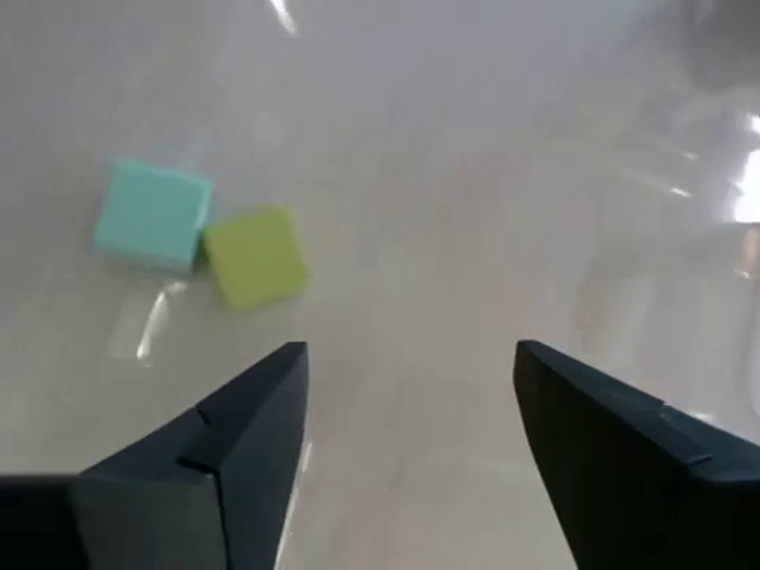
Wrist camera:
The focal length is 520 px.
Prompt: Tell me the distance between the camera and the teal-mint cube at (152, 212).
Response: 0.170 meters

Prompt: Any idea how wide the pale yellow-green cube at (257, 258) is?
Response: 0.032 meters

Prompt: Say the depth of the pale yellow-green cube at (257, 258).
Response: 0.188 meters

